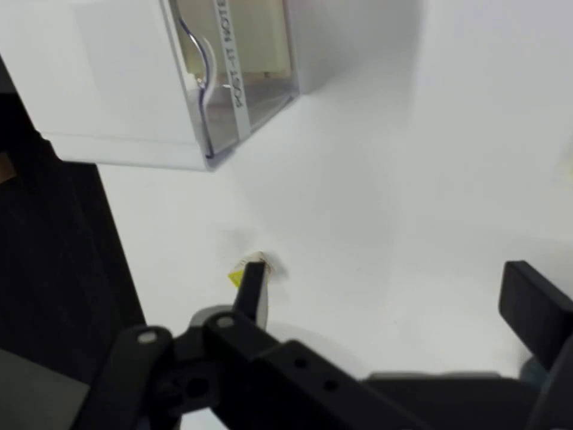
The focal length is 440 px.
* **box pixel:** (99,77)
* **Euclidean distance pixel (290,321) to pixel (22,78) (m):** 0.34
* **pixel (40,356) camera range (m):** 2.72
